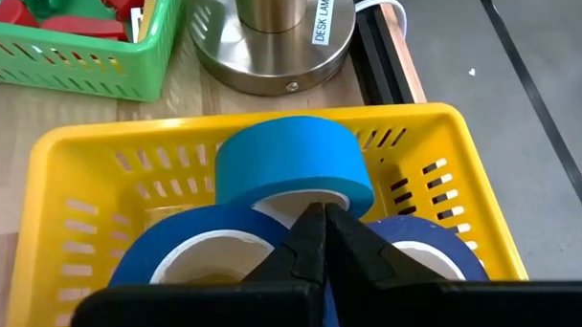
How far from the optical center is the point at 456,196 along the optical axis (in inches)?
4.70

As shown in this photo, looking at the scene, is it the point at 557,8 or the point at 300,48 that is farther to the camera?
the point at 557,8

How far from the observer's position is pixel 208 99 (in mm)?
173

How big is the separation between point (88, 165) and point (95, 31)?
3.50 inches

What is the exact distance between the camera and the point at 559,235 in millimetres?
1126

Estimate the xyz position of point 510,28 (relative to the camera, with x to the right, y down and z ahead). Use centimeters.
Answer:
(116.2, -71.7, 159.3)

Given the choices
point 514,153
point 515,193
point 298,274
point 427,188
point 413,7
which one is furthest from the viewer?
point 413,7

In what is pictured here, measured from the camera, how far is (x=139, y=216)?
0.459 feet

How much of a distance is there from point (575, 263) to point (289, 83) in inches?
56.62

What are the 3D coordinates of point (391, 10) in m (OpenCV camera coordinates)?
(0.066, -0.100, 0.198)

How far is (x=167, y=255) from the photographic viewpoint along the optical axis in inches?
3.69

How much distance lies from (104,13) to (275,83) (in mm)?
109

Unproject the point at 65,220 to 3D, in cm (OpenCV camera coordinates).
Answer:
(-7.2, 1.8, 10.0)

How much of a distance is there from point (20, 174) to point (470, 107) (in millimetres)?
1529

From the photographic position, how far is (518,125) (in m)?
1.327

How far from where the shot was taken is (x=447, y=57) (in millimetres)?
1457

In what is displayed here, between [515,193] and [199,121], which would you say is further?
[515,193]

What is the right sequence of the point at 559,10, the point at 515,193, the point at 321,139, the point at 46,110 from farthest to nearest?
the point at 559,10 → the point at 515,193 → the point at 46,110 → the point at 321,139

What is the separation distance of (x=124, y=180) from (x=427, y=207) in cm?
12.6

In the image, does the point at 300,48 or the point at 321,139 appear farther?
the point at 300,48

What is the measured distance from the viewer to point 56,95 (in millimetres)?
161

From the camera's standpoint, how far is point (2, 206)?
5.46 inches
